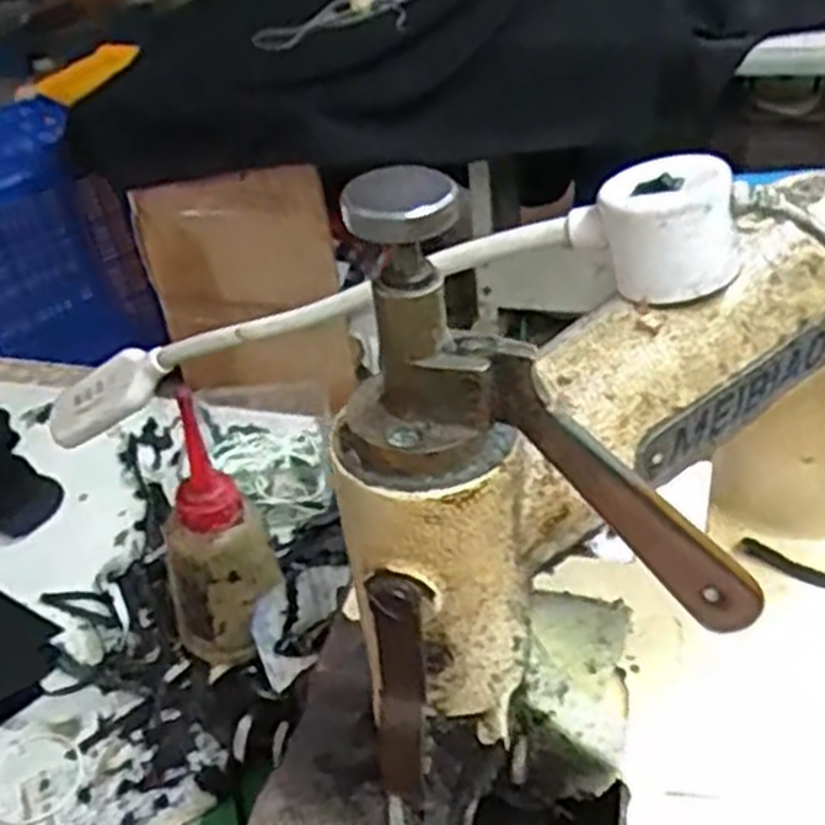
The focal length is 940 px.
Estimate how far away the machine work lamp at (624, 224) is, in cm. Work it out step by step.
Edges: (51, 409), (741, 245)
Real size ≈ 26.7 cm
Apparent size = sqrt((741 - 51)^2 + (409 - 245)^2) = 709 px
Depth = focal length * real size / apparent size = 940 * 26.7 / 709 = 35.4 cm
